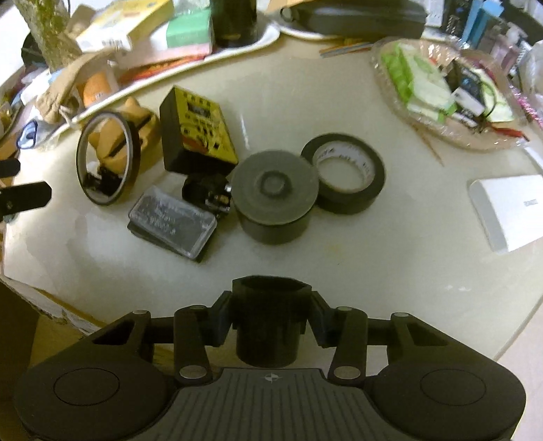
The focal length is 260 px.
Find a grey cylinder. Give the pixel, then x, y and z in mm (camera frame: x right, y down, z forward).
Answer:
(274, 194), at (2, -17, 169)

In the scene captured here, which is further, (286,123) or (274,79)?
(274,79)

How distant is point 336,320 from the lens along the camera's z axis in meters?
0.09

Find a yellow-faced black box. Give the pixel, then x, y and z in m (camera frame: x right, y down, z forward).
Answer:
(195, 128), at (-0.059, -0.073, 0.190)

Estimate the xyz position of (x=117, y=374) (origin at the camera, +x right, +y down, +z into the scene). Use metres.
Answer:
(-0.037, 0.036, 0.047)

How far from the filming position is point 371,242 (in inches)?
7.77

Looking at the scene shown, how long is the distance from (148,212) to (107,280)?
0.07 metres

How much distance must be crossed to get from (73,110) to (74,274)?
20.6 cm

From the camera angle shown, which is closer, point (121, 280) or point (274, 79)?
point (121, 280)

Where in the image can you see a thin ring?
[106, 159]

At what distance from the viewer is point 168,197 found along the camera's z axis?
0.618 feet

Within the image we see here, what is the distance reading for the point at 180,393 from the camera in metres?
0.04

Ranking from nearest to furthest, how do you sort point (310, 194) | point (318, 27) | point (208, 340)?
point (208, 340)
point (310, 194)
point (318, 27)

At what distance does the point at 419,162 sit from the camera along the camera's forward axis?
0.753ft

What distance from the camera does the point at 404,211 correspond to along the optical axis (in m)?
0.21

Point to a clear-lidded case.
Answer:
(173, 221)

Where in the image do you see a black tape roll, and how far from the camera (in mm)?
[344,172], 225 mm

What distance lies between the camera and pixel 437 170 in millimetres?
226

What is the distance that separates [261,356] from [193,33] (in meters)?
0.35

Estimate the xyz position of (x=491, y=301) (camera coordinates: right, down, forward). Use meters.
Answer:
(0.204, 0.071, 0.169)

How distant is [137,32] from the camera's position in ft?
0.74

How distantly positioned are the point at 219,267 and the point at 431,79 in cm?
28.8

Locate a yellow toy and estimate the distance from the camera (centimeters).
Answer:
[134,110], 20.0 centimeters
